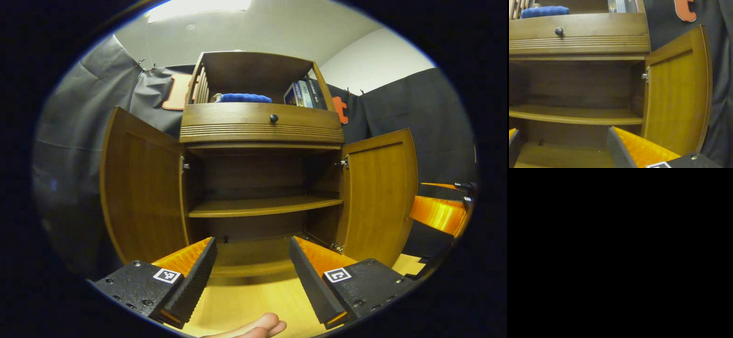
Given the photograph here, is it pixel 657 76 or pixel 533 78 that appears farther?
pixel 533 78

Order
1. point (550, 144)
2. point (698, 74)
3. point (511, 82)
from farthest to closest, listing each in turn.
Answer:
1. point (550, 144)
2. point (511, 82)
3. point (698, 74)

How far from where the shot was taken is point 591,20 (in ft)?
1.423

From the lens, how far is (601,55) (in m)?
0.445

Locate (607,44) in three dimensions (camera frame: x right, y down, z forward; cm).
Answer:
(-3.3, -12.2, 43.6)

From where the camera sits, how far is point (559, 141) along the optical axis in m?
0.787

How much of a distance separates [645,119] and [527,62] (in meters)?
0.427

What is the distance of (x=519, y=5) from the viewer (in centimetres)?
58.5

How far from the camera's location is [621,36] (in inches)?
17.35

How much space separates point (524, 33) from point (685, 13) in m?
0.876

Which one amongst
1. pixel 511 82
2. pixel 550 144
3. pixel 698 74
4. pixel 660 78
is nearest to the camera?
pixel 698 74

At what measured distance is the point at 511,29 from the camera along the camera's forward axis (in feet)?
1.314

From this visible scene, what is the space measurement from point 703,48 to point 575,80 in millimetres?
646

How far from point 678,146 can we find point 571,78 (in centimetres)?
61.6

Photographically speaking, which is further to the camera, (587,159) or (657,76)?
(587,159)

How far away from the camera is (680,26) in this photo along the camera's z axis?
0.856 metres

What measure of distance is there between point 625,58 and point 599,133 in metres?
0.516

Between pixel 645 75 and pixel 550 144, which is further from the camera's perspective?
pixel 550 144

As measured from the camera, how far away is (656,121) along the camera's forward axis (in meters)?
0.386

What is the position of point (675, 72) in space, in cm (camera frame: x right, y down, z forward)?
(10.4, -1.9, 29.6)

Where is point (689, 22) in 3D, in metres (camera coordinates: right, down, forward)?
(0.432, -0.371, 0.857)

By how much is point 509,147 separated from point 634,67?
618mm

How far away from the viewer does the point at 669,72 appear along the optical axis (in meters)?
0.325
